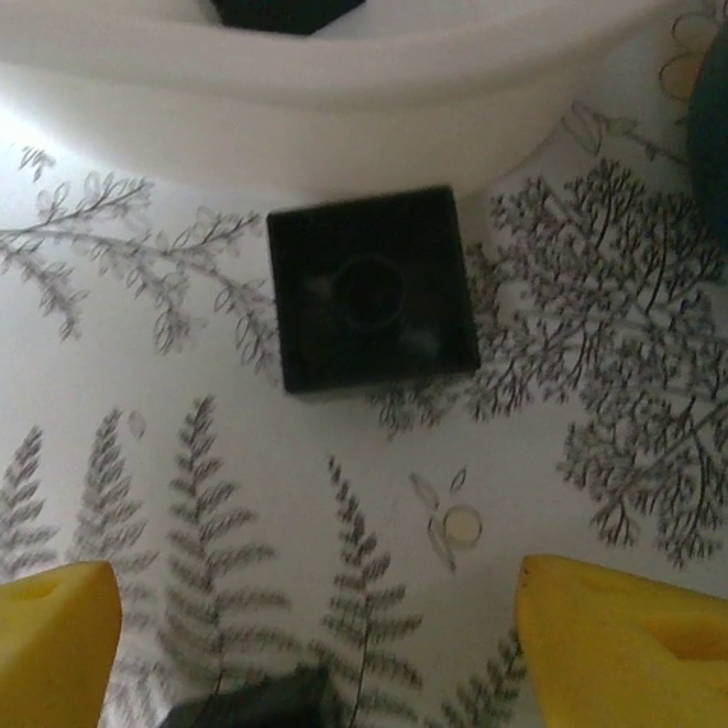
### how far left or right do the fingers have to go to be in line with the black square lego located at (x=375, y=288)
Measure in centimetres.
1.0 centimetres right

